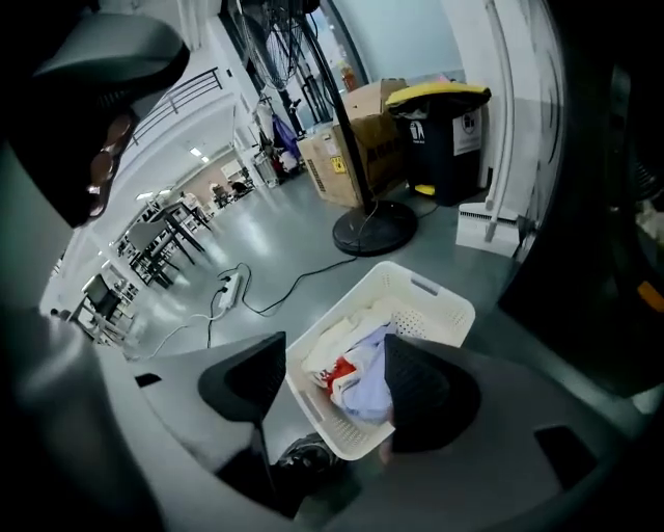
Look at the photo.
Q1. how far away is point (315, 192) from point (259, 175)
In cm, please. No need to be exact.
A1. 262 cm

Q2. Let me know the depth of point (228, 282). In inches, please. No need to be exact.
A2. 32 in

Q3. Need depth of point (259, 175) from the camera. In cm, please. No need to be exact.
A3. 317 cm

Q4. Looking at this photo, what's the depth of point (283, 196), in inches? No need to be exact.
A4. 72 in

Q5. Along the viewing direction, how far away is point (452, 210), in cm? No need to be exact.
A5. 65 cm

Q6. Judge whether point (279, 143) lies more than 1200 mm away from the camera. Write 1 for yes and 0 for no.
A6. 1

